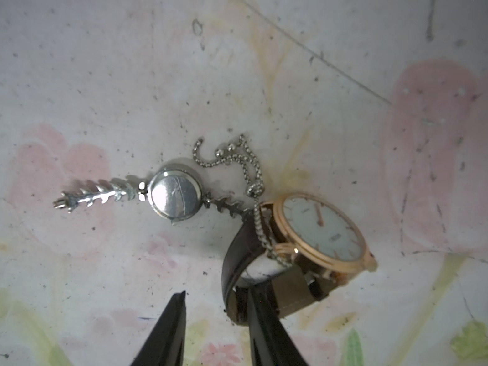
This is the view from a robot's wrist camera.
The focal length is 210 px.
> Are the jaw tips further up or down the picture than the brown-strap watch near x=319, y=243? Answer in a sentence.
The jaw tips are further down in the picture.
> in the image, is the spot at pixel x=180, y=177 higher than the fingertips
Yes.
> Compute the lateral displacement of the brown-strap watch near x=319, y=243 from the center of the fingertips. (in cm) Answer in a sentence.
The horizontal offset in the image from the tool tip to the brown-strap watch near x=319, y=243 is 3.8cm to the right.
